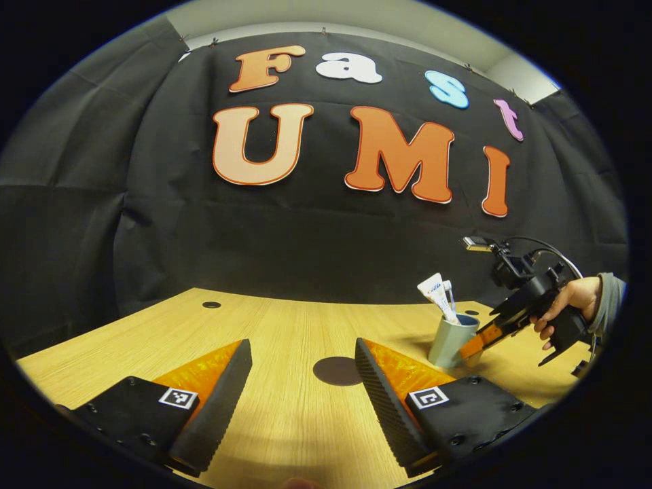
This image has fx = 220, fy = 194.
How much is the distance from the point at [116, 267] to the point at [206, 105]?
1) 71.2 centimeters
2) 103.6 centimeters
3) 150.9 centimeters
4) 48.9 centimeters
1
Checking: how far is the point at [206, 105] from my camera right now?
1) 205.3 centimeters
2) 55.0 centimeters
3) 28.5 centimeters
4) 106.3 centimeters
2
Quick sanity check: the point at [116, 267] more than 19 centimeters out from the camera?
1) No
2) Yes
2
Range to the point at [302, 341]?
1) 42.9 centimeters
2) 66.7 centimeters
1
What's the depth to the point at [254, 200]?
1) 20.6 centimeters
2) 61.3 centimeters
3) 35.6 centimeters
2
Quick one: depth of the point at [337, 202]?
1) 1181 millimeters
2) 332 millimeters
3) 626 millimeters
3
